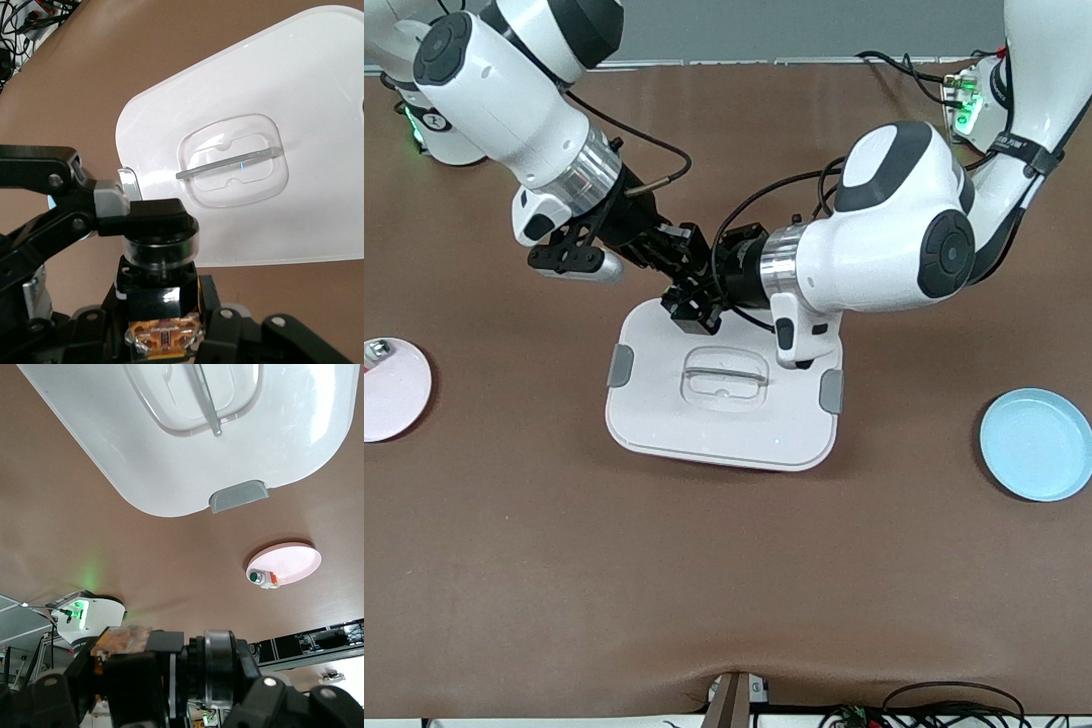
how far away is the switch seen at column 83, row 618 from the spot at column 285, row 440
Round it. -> 71cm
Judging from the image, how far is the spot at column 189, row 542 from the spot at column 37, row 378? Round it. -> 46cm
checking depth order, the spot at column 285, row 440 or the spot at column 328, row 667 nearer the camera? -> the spot at column 285, row 440
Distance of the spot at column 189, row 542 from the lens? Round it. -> 64cm
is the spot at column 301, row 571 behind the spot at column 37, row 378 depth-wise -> yes
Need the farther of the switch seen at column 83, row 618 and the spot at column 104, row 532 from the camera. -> the switch seen at column 83, row 618
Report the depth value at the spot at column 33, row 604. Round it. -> 83cm
